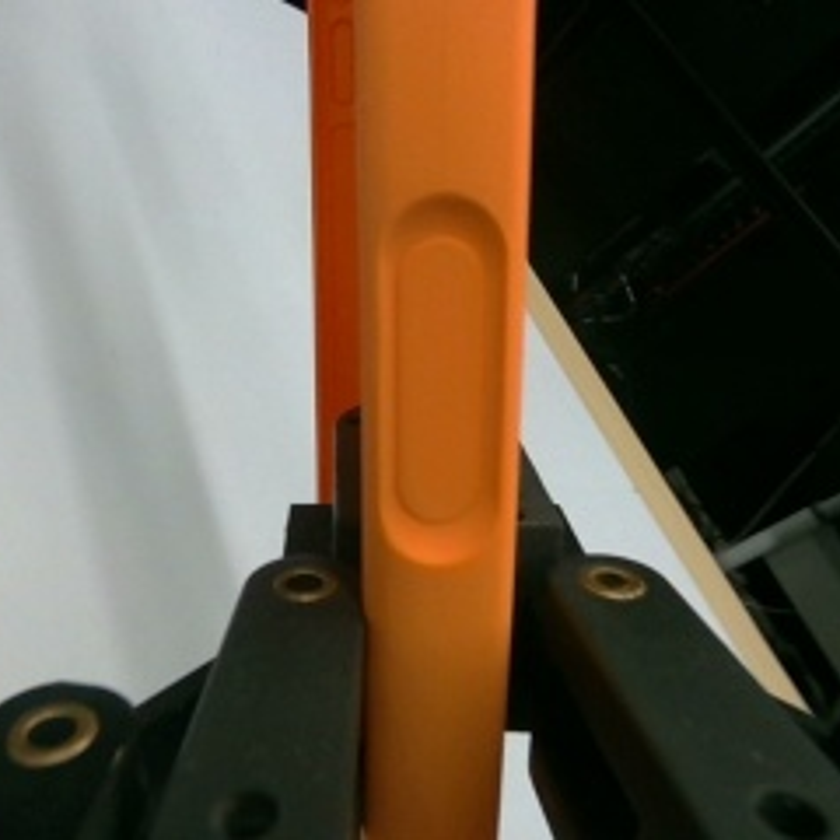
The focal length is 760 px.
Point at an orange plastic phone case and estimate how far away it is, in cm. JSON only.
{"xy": [442, 57], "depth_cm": 5.5}
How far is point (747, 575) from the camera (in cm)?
172.0
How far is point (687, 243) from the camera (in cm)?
194.9
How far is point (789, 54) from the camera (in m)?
1.324
